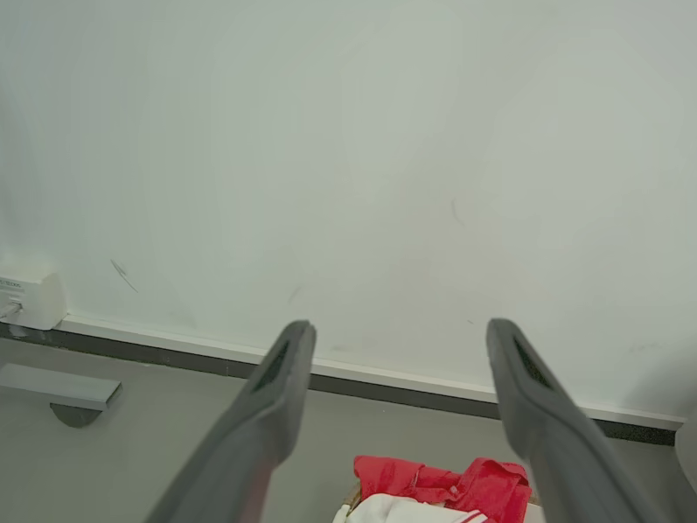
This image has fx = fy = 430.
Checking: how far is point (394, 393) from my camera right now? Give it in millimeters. Roughly 740 mm.
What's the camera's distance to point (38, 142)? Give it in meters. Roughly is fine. That's 0.61 m.
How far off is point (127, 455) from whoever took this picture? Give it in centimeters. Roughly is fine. 61 cm, roughly.
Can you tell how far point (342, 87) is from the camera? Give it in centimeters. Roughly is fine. The depth is 53 cm.
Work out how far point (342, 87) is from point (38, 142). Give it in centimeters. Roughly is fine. The distance is about 42 cm.
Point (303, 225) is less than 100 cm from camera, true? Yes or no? yes
